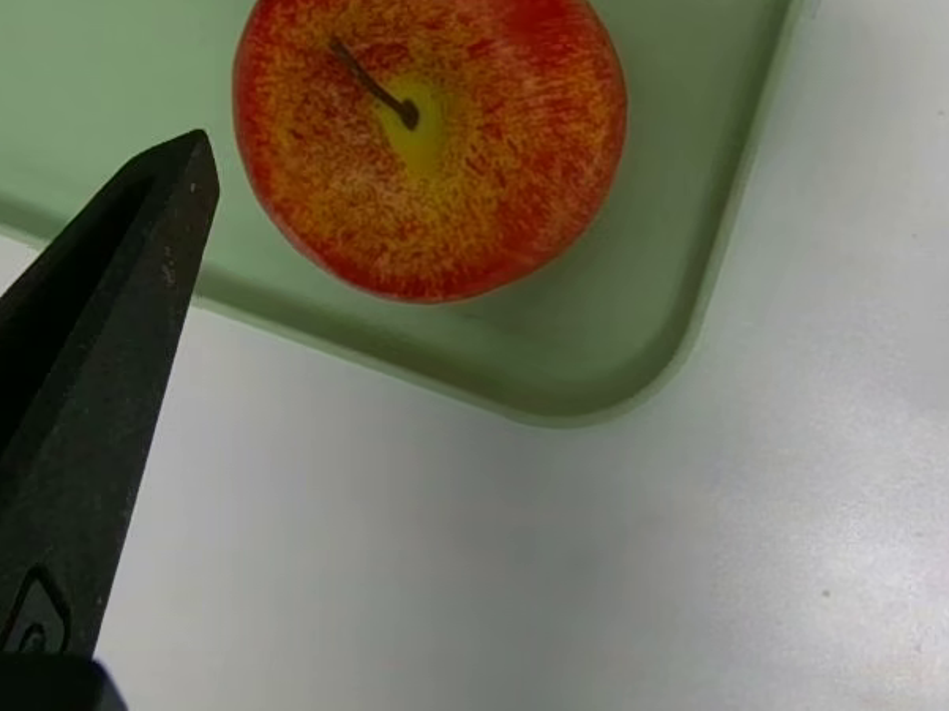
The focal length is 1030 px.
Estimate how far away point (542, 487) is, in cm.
25.4
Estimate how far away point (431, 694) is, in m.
0.261
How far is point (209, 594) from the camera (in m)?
0.272
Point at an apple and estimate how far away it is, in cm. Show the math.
Pixel: (423, 71)
Edge pixels: (234, 105), (626, 105)
Size in pixels = 626 - 234 = 392 px
True size ≈ 7.4 cm
Depth = focal length * true size / size in pixels = 1030 * 7.4 / 392 = 19.4 cm
